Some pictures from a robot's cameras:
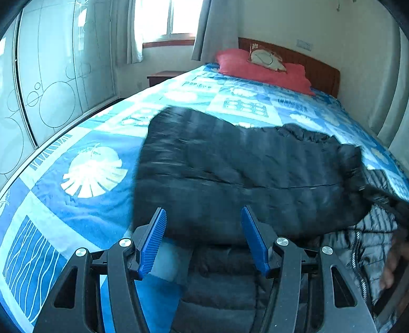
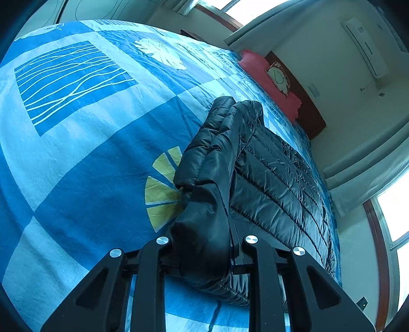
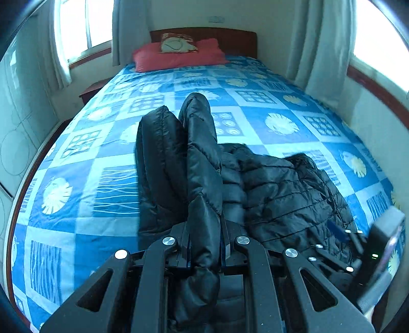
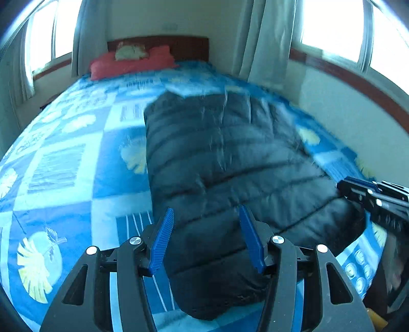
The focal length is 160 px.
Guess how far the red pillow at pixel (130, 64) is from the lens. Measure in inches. 36.6
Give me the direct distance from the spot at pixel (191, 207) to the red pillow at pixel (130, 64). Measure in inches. 52.1
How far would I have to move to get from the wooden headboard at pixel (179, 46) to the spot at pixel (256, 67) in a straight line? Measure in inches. 42.6
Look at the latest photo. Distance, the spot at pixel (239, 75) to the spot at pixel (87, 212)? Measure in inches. 41.7
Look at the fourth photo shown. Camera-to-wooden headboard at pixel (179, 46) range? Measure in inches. 47.8
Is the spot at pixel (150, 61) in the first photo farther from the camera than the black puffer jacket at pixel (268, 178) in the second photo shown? Yes.
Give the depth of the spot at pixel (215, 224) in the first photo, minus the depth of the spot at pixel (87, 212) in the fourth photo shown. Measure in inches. -1.2
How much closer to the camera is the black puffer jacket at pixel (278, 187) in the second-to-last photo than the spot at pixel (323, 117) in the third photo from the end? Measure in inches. 45.0
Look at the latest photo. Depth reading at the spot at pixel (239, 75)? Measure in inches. 34.7
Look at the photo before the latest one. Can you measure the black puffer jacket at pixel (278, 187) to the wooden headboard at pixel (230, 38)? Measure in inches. 63.0
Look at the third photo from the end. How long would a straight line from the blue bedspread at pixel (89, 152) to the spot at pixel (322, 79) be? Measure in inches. 80.2
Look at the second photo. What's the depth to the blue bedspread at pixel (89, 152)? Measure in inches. 3.7
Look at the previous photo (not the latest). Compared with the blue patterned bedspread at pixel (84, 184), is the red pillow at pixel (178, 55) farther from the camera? Yes.
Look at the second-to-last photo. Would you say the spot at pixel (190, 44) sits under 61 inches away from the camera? Yes.
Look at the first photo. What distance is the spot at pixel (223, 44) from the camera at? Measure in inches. 46.7
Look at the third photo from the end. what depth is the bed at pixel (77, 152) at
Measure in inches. 3.4
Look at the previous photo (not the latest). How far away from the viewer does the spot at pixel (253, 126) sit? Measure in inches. 18.1
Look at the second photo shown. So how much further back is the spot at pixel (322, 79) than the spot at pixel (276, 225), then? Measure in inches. 41.6
